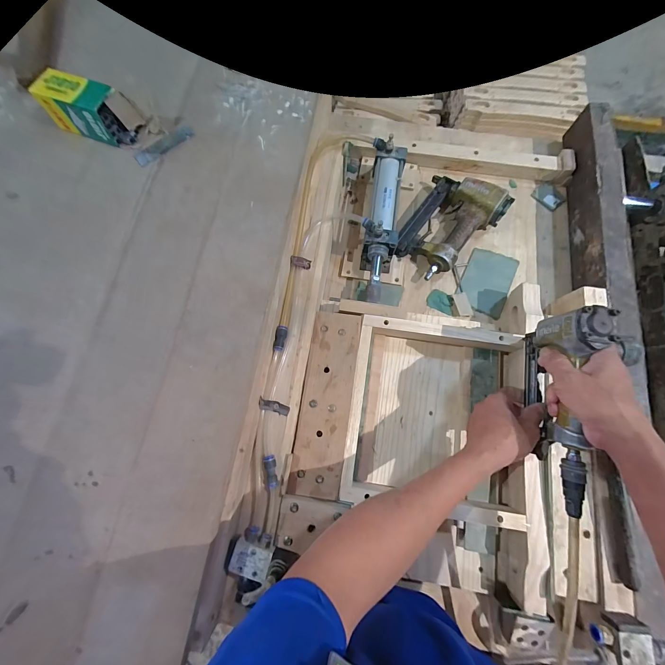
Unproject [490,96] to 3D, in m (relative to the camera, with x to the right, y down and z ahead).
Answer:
(0.654, -0.976, 1.226)

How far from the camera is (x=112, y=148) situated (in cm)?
46.2

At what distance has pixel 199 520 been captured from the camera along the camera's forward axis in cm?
35.3

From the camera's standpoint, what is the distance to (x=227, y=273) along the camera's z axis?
0.427 meters

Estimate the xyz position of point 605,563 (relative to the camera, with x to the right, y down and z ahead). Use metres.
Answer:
(0.369, 0.312, 0.405)

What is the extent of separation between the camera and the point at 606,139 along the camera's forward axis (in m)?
0.581

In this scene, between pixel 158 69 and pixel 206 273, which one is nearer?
pixel 206 273

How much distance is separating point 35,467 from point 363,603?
0.439m

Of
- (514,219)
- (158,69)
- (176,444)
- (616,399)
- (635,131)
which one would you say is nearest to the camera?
(616,399)

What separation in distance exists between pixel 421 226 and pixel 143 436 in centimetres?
59.5

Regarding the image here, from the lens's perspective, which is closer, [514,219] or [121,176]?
[121,176]

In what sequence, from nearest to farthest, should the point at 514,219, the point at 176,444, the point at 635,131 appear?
the point at 176,444 → the point at 514,219 → the point at 635,131

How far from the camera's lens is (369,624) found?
314mm

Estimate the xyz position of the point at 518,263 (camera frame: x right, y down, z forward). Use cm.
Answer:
(37.8, -14.1, 60.4)

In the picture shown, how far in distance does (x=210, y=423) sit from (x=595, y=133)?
0.879 metres

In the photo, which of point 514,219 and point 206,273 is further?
point 514,219

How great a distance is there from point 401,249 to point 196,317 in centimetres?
39.9

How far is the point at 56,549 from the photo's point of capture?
0.359 m

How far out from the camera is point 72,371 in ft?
1.318

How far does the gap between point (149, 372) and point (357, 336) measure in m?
0.305

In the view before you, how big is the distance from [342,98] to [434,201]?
1135mm

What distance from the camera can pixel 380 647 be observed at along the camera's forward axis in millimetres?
285

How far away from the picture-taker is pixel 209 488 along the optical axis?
14.37 inches
